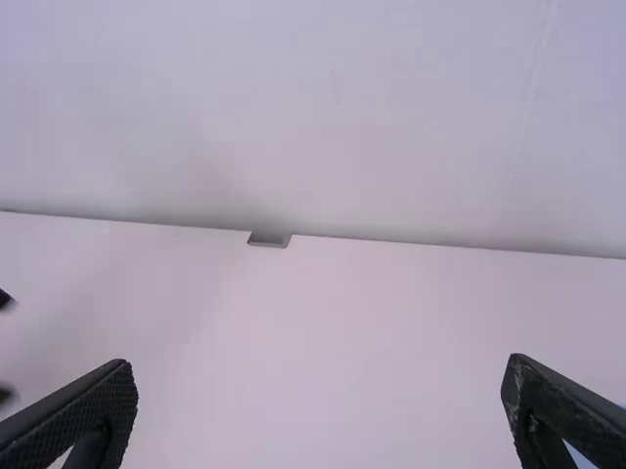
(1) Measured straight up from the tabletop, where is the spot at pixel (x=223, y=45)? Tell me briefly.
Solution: Its height is 26.5 cm.
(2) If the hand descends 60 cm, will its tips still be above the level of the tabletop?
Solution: No.
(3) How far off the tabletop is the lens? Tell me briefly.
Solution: It's 37.9 cm up.
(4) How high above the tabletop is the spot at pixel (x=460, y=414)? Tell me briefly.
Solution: It's 0.0 cm up.
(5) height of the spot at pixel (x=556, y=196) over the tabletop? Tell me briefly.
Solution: Its height is 7.4 cm.
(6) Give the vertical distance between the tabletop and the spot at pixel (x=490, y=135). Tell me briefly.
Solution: It's 15.4 cm up.
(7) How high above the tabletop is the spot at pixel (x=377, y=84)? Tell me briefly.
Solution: Its height is 21.5 cm.
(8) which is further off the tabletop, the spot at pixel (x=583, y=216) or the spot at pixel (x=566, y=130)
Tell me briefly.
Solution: The spot at pixel (x=566, y=130) is higher.
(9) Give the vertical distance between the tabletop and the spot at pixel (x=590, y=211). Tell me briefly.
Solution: Its height is 5.5 cm.
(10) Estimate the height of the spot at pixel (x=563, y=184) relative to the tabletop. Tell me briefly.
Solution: It's 9.2 cm up.
